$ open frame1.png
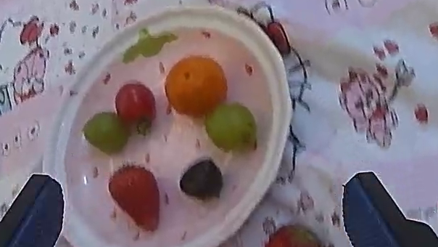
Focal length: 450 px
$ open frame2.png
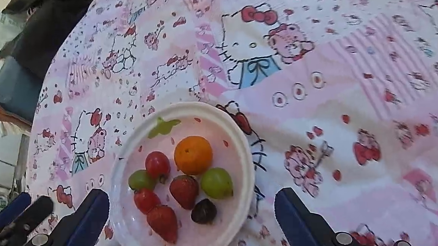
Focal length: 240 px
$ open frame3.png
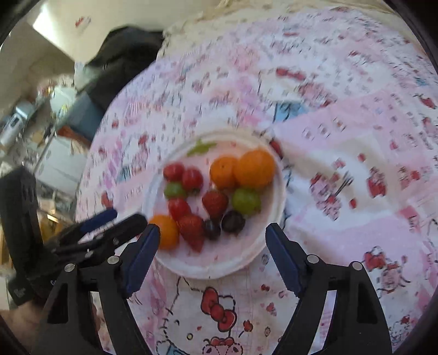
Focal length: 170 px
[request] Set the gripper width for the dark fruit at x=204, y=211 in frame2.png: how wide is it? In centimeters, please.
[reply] approx. 2.4 centimetres
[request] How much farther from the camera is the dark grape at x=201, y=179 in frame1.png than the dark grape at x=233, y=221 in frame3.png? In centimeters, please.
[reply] 9.6 centimetres
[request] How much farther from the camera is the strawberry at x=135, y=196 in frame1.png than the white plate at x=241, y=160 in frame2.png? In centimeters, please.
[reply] 5.4 centimetres
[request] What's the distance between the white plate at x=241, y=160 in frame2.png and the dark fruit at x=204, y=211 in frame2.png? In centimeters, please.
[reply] approx. 6.3 centimetres
